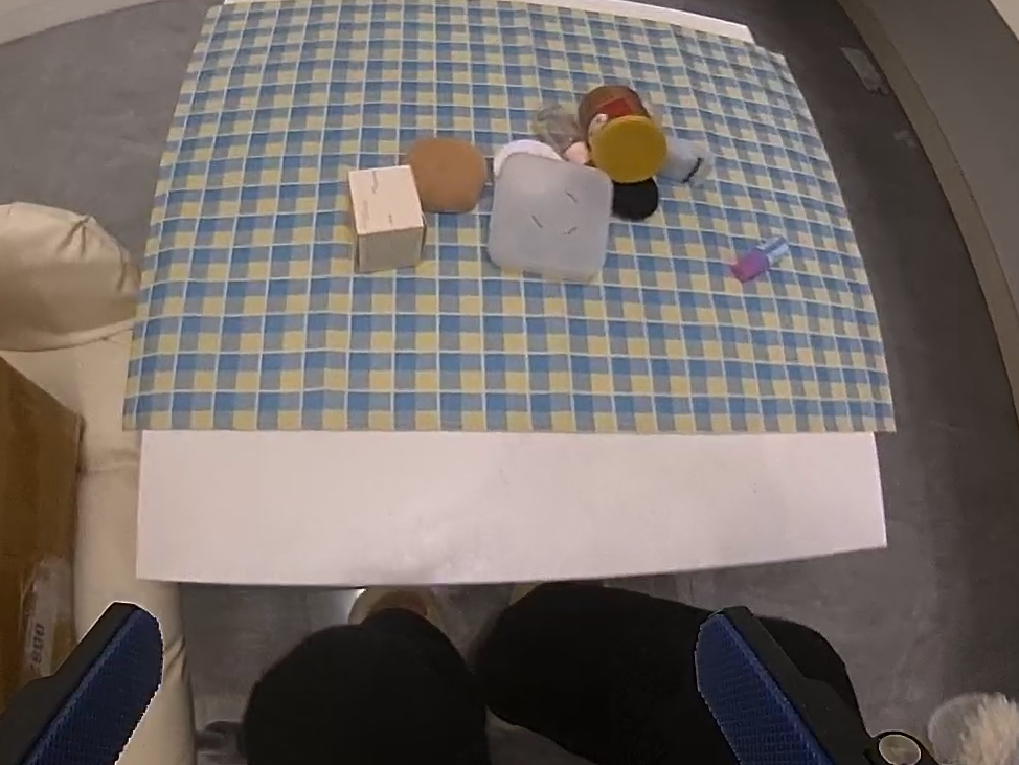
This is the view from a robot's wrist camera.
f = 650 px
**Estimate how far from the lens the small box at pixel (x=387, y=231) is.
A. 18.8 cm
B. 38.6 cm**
B.

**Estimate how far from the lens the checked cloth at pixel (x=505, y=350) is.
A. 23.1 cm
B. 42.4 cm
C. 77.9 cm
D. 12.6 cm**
B.

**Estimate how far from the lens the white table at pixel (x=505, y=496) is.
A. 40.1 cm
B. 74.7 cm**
A.

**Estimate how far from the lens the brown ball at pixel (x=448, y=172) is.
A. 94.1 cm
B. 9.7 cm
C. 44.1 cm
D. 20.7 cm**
C.

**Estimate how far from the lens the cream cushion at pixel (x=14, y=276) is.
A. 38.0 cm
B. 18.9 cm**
A.

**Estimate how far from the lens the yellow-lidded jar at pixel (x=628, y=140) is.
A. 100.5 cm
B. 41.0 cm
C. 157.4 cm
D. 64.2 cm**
B.

